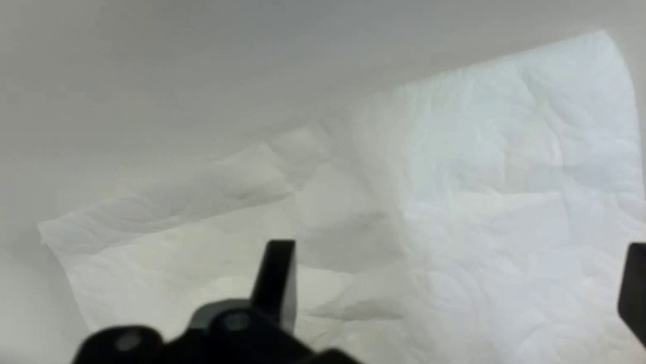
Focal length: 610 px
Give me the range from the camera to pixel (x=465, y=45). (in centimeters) Looks like 27.8 centimeters.
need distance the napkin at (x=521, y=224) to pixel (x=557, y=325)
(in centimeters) They're about 5.4 centimeters apart.
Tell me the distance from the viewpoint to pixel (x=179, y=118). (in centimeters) I'd say 28.5 centimeters.
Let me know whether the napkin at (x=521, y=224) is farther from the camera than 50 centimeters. no
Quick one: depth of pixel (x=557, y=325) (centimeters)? 29.1 centimeters, roughly.
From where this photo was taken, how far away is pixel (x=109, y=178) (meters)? It's roughly 0.289 meters from the lens.
